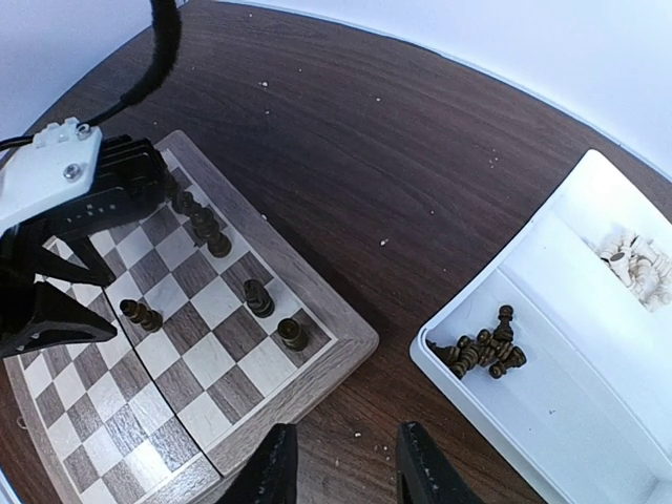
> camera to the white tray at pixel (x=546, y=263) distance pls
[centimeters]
Approx. 27.3 cm.
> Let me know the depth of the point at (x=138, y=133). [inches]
Approx. 14.5 in.
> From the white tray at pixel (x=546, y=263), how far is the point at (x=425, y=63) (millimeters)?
Approx. 290 mm.
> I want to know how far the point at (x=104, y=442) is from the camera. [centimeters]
Approx. 19.6 cm.
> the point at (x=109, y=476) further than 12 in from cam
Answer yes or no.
No.
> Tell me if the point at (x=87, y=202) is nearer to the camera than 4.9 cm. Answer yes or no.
No.
